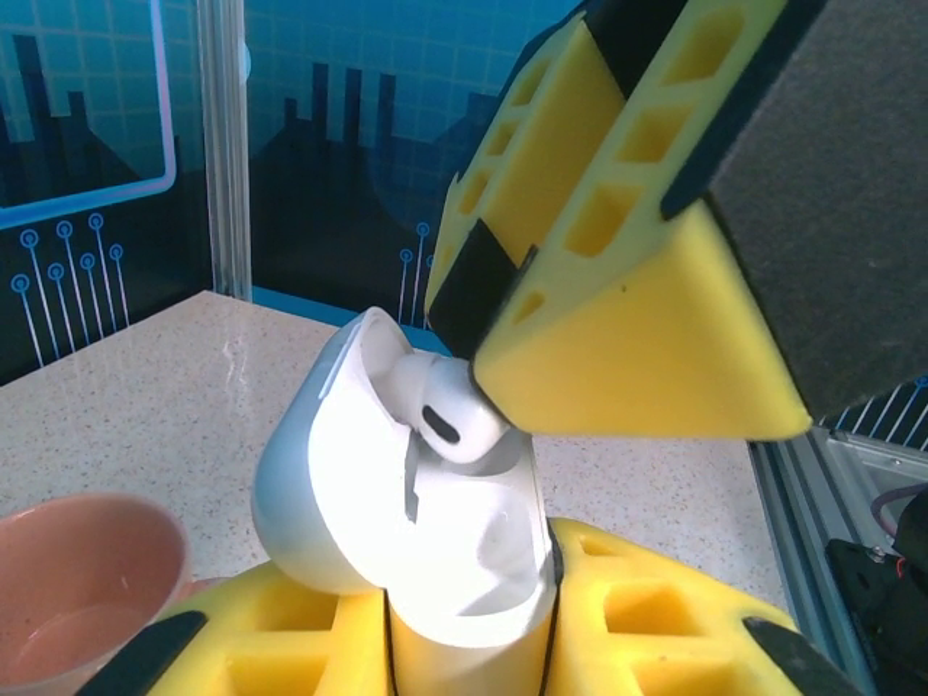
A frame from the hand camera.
Q: With x increasing to the right across the image, is the x-coordinate of the white earbud @ (429, 395) greater than that of the pink cup?
A: Yes.
Q: Suppose a robot drags the pink cup a little to the left. Relative to the image, is that toward the centre or away from the centre?
A: Away from the centre.
Q: With a depth crop keeping only points closer than some threshold, which of the pink cup or the white earbud @ (429, 395) could be kept while the other is removed?
A: The white earbud.
